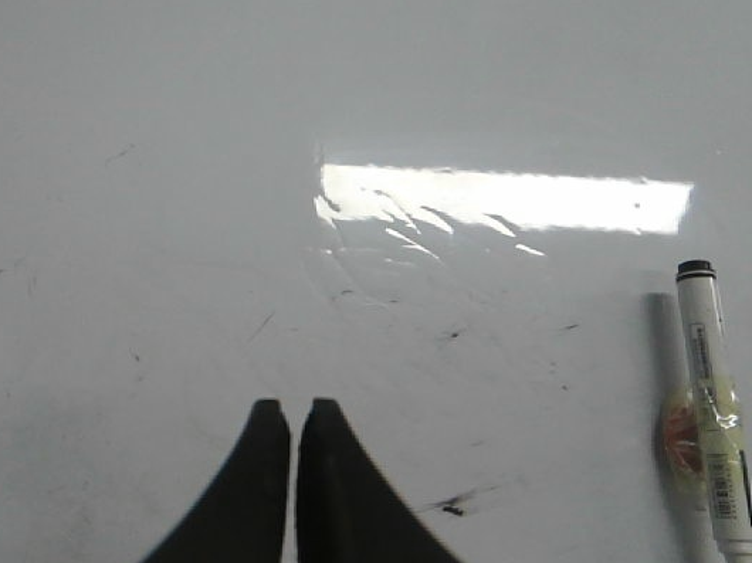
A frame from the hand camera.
the marker at pixel (721, 443) left-right relation to gripper: right
TCP approach offset of the marker at pixel (721, 443) (millimeters): 135
